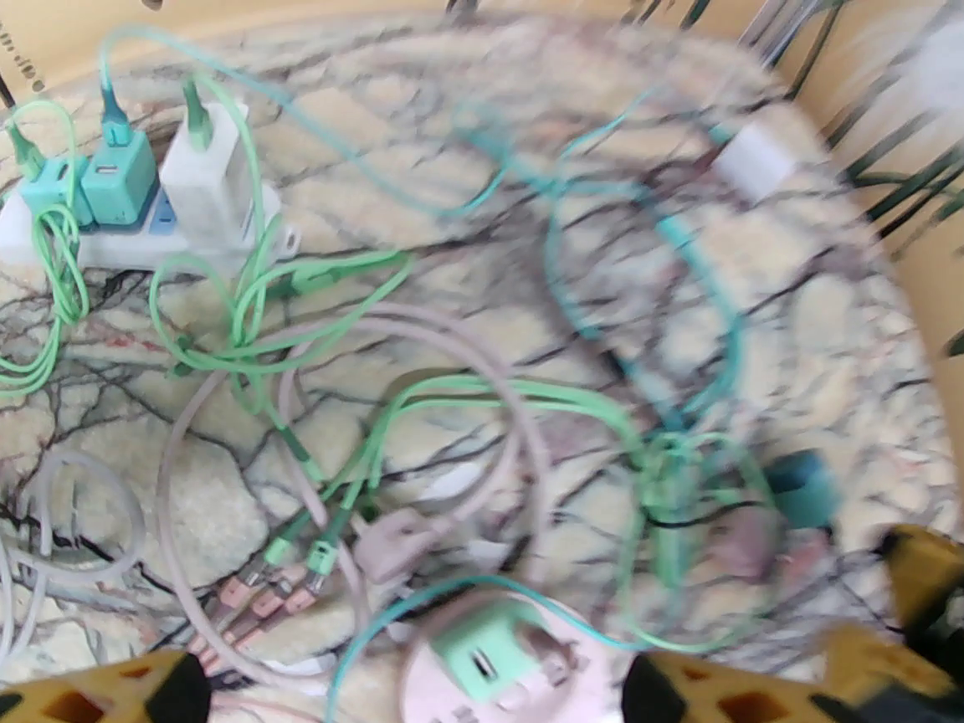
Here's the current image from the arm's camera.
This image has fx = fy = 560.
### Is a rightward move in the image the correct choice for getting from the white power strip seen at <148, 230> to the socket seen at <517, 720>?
yes

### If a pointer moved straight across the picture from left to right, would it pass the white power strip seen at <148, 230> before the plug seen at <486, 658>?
yes

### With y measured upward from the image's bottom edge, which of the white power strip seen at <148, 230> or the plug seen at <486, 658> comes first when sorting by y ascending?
the plug

